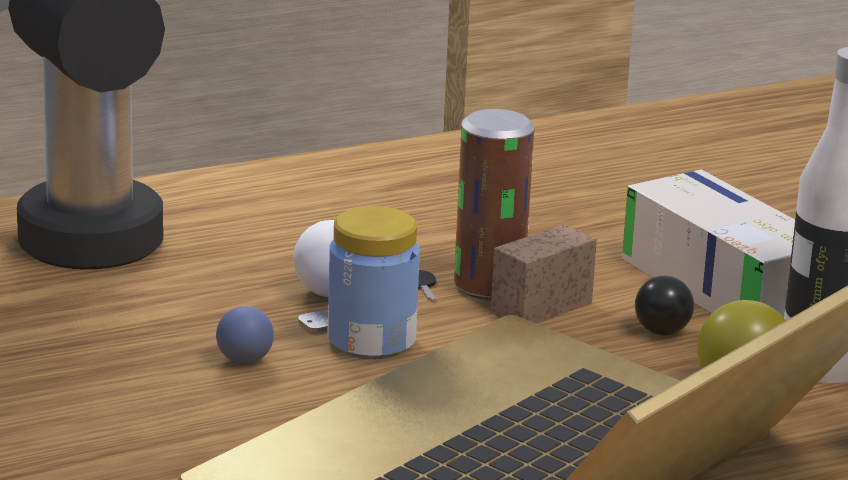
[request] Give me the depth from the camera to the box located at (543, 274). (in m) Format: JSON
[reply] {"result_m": 1.63}
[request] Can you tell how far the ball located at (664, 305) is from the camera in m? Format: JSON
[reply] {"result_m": 1.61}
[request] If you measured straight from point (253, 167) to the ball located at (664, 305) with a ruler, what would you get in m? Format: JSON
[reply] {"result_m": 0.44}
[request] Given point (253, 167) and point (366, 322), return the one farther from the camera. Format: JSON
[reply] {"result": "point (253, 167)"}
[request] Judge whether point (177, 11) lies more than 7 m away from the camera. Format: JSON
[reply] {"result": false}
